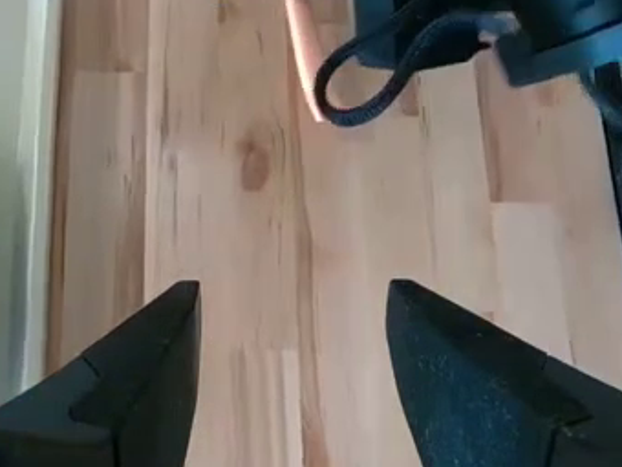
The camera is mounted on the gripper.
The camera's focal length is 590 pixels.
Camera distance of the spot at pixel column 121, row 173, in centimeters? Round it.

34

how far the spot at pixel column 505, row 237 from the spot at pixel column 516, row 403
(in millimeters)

349

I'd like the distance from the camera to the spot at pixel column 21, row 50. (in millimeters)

331

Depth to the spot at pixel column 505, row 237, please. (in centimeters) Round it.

40

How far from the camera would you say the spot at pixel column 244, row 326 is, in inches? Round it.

13

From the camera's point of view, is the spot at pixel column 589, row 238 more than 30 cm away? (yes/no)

Yes

